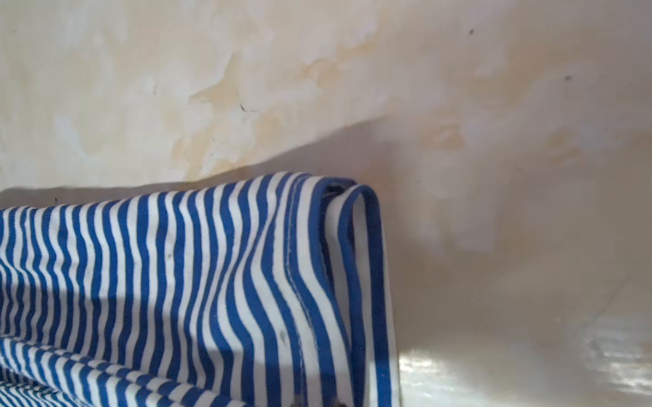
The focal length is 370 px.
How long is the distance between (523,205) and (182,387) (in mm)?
140

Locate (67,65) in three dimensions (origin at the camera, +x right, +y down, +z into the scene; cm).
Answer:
(-12.0, -6.0, 17.2)

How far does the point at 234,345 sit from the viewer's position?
14.1cm

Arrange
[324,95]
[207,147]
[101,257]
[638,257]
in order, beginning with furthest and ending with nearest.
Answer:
[101,257] → [207,147] → [324,95] → [638,257]

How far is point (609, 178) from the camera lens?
95 millimetres

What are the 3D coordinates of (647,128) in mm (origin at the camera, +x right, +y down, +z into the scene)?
(78, -17, 91)

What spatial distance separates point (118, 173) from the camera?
166 millimetres

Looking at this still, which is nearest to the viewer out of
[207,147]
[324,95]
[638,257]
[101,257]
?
[638,257]

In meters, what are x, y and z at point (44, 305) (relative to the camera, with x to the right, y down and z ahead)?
(-0.151, 0.052, 0.193)

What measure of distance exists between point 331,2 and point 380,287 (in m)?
0.087

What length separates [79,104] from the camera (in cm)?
17.2

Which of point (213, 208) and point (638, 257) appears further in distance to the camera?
point (213, 208)

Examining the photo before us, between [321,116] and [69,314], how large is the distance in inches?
6.47

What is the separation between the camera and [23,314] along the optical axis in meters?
0.202

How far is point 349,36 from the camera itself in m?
0.118

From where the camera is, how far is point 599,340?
0.100 metres

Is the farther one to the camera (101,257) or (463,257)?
(101,257)

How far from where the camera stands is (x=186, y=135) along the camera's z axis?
0.486ft

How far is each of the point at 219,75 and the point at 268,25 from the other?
0.026 metres

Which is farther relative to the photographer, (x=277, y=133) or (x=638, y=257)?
(x=277, y=133)

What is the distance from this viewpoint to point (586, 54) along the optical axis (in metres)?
0.095

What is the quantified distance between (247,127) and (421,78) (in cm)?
6.4

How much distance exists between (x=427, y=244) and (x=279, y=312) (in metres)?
0.055
